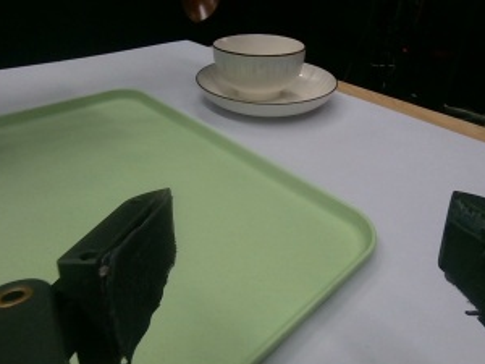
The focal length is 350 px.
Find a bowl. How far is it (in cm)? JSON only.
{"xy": [257, 59], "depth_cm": 39.0}
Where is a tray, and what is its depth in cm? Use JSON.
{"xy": [36, 169], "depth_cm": 31.5}
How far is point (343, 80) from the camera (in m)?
1.68
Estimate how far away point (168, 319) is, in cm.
20.1
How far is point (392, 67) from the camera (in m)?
1.89
